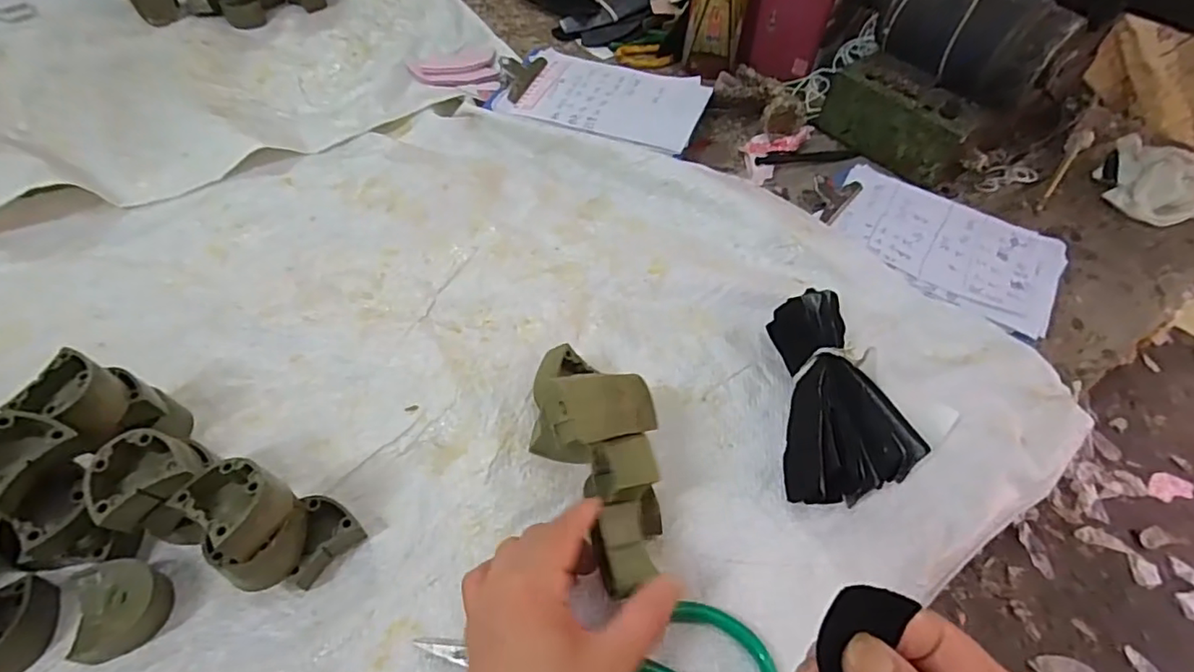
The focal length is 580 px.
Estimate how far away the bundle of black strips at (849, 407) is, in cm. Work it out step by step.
Edges: (788, 298), (899, 482)
Actual span ~ 15.3 cm
Span in pixels = sqrt((899 - 788)**2 + (482 - 298)**2) = 215 px
Distance from the camera = focal length * actual span / span in pixels = 580 * 15.3 / 215 = 41.3 cm
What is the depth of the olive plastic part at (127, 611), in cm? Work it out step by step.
Edges: (78, 596), (175, 596)
Actual span ~ 5.3 cm
Span in pixels = 175 - 78 = 97 px
Distance from the camera = focal length * actual span / span in pixels = 580 * 5.3 / 97 = 31.7 cm
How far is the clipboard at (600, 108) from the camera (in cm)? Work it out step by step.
Edges: (492, 99), (687, 146)
Actual span ~ 22.3 cm
Span in pixels = sqrt((687 - 492)**2 + (146 - 99)**2) = 201 px
Distance from the camera = focal length * actual span / span in pixels = 580 * 22.3 / 201 = 64.3 cm
